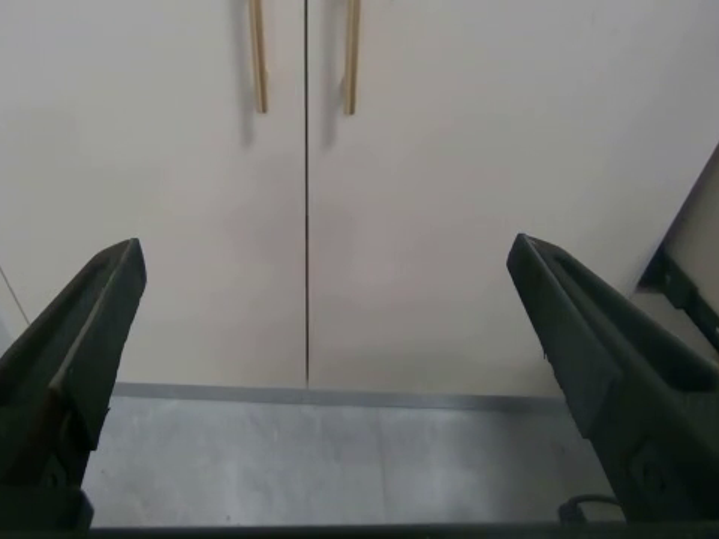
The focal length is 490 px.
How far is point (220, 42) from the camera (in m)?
0.458
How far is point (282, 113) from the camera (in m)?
0.501
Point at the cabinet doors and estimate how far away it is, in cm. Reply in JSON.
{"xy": [415, 223], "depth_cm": 58.2}
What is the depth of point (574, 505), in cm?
76.4
